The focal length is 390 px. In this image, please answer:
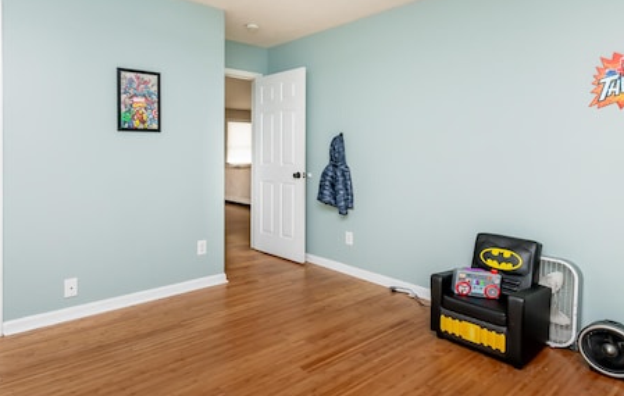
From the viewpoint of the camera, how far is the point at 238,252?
4700 millimetres

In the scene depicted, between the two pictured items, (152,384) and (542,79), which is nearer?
(152,384)

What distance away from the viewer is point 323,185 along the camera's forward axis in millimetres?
4073

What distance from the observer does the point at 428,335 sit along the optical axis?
9.16ft

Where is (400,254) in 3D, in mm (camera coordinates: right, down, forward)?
(762, 488, 3628)

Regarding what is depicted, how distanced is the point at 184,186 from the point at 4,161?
1293mm

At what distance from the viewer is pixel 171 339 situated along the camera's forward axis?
8.28 ft

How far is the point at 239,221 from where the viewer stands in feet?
21.9

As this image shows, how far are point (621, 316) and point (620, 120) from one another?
115cm

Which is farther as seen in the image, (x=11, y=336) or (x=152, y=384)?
(x=11, y=336)

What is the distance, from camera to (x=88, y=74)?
2.62 meters

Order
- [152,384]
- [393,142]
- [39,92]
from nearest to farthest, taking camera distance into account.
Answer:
[152,384] → [39,92] → [393,142]

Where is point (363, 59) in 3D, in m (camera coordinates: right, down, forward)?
(0.48, -1.34, 3.73)

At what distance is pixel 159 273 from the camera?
316 cm

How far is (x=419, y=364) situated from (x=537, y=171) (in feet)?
4.94

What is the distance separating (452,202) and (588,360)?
4.17 feet

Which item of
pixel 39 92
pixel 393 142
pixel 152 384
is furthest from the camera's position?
pixel 393 142

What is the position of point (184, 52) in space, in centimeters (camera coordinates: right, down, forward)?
(-109, -124, 313)

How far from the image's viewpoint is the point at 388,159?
3.66 meters

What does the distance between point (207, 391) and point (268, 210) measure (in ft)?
8.88

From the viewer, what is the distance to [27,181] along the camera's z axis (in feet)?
7.98

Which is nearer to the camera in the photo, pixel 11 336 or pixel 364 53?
pixel 11 336

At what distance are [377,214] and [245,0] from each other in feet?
7.34
